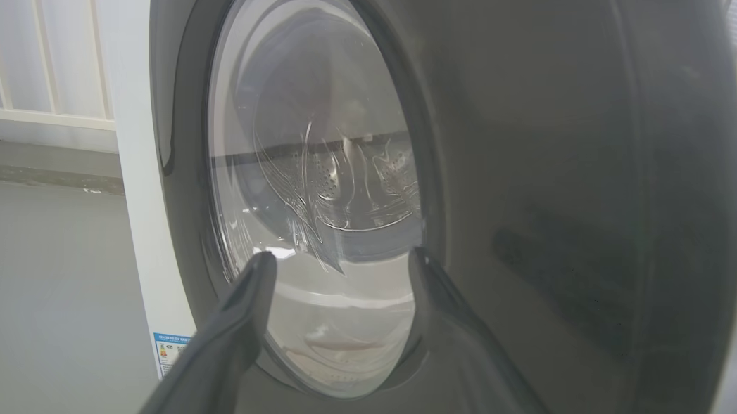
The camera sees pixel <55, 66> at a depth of 118.1cm.
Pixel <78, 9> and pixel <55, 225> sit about 73.4cm from each other.
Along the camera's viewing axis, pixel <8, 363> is 56.6cm out.
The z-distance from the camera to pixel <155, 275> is 48.0cm.
